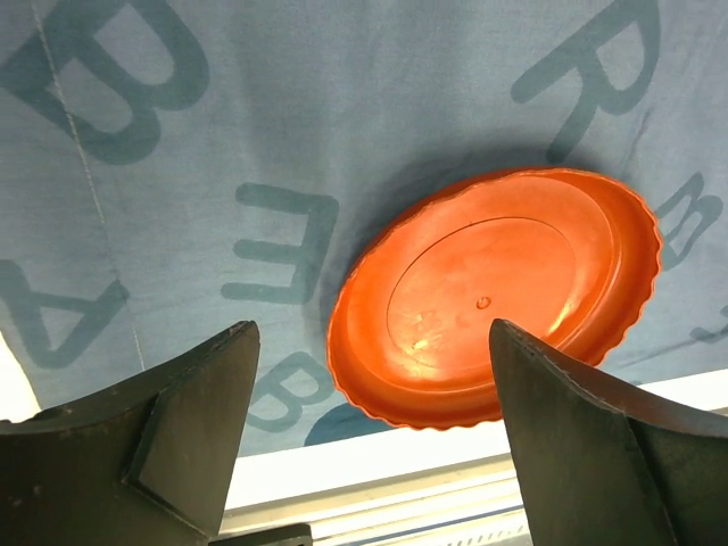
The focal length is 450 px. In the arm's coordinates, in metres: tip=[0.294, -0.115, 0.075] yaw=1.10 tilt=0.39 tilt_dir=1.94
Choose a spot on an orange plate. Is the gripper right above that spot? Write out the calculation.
Orange plate: at (549, 250)
Where the gripper would land: (338, 244)
Offset right in the image ≈ 0.108 m
Offset up in the image ≈ -0.018 m
Image right, in the arm's axes = (cos(yaw), sin(yaw)) = (cos(1.10), sin(1.10)) = (0.454, 0.891)
Image up, in the arm's axes = (-sin(yaw), cos(yaw)) = (-0.891, 0.454)
Move = offset right * image right + offset up * image up = 0.108 * (0.454, 0.891) + (-0.018) * (-0.891, 0.454) = (0.065, 0.088) m
Goal = tip + move = (0.294, -0.115) + (0.065, 0.088) = (0.359, -0.027) m
Length of the move = sqrt(0.065^2 + 0.088^2) = 0.109 m
Lined up (within 0.02 m)? 0.109 >= 0.02, so no
